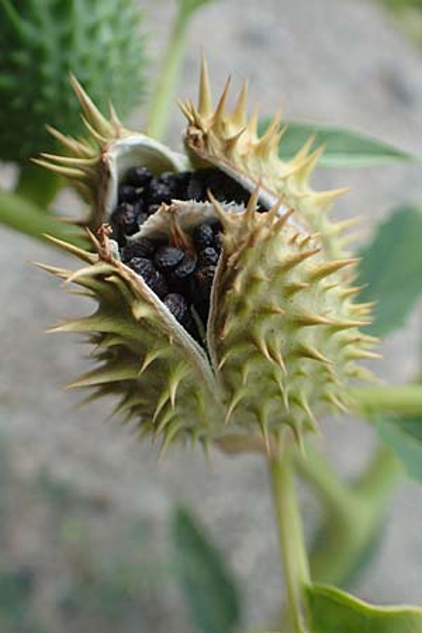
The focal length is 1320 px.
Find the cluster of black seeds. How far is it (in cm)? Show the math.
Location: (168, 258)
Edges: (163, 173), (197, 339)
Span in the image = sqrt((197 - 163)**2 + (339 - 173)**2) = 169 px
Physical span ~ 2.2 cm
Distance from the camera = focal length * physical span / span in the image = 1320 * 2.2 / 169 = 17.2 cm
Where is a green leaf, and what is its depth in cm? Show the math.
Location: (338, 145)
Edges: (260, 131), (414, 159)
Span in the image = sqrt((414 - 260)**2 + (159 - 131)**2) = 157 px
Physical span ~ 2.5 cm
Distance from the camera = focal length * physical span / span in the image = 1320 * 2.5 / 157 = 21.0 cm
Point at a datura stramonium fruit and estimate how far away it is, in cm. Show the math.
Location: (211, 279)
Edges: (76, 82), (282, 431)
Span in the image = sqrt((282 - 76)**2 + (431 - 82)**2) = 405 px
Physical span ~ 5.4 cm
Distance from the camera = focal length * physical span / span in the image = 1320 * 5.4 / 405 = 17.6 cm
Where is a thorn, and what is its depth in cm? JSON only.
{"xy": [204, 90], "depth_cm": 17.7}
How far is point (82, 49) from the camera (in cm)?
21.3
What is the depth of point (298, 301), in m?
0.173
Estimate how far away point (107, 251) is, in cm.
16.2
